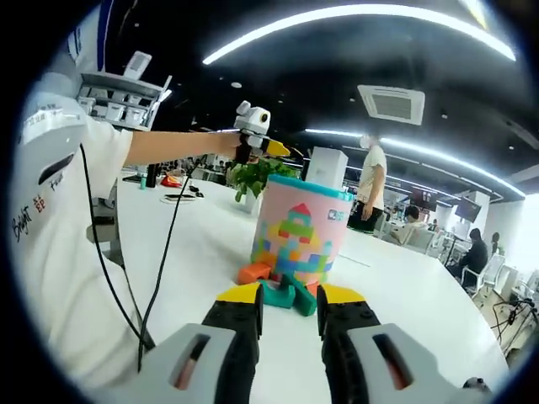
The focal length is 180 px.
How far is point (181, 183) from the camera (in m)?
1.148
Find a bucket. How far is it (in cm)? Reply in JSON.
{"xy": [304, 215], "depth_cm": 31.1}
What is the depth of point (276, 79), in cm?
255.8
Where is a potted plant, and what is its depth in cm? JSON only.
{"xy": [249, 177], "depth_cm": 79.6}
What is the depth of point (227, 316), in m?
0.069
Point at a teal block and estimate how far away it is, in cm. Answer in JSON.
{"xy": [280, 298], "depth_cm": 25.4}
